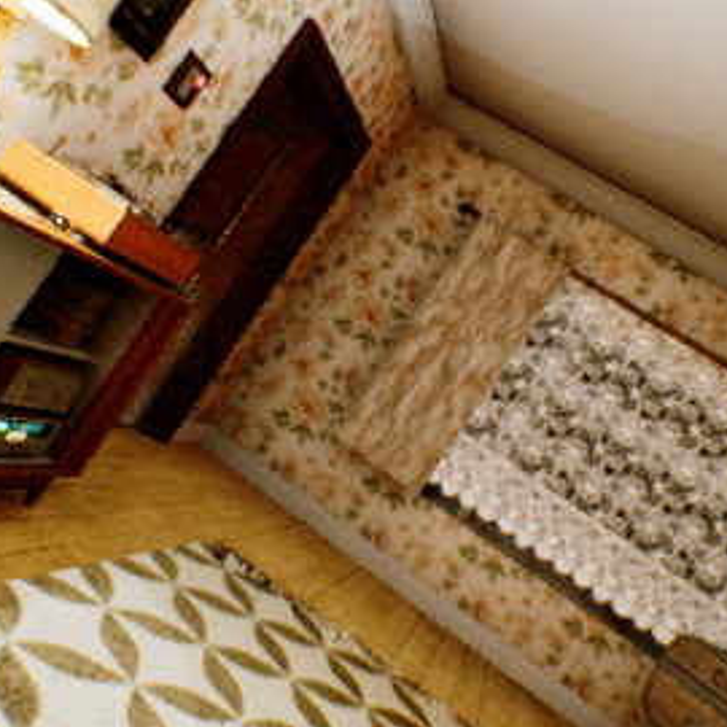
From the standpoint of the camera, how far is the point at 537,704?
18.4 feet

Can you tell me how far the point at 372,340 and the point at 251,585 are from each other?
2518mm

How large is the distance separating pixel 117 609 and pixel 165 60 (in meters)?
2.11

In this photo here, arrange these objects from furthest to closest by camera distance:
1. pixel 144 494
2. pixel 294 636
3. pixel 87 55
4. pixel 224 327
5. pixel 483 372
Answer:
pixel 483 372, pixel 224 327, pixel 144 494, pixel 294 636, pixel 87 55

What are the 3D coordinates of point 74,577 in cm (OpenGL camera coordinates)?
(-97, -71, -298)

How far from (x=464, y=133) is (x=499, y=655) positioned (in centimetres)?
367

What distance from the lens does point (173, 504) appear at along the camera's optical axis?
459 cm

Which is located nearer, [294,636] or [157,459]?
[294,636]

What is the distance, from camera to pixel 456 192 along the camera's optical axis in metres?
6.30

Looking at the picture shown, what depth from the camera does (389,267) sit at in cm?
633

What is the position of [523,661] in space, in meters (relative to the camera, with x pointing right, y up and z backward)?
(1.06, -1.93, -5.84)

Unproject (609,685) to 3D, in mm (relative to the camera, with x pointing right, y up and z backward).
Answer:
(1596, -2052, -5739)

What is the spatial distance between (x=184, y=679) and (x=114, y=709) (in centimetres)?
45

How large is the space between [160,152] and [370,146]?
2240mm

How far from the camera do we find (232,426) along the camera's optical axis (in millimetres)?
6404

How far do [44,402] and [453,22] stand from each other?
3.50 metres

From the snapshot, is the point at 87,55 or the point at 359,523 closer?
the point at 87,55

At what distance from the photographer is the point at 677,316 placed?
592cm

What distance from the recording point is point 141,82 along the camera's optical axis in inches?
133

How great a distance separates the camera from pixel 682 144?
4.78 m

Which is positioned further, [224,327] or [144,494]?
[224,327]

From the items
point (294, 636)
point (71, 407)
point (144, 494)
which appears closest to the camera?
point (71, 407)

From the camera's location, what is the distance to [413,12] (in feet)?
16.5
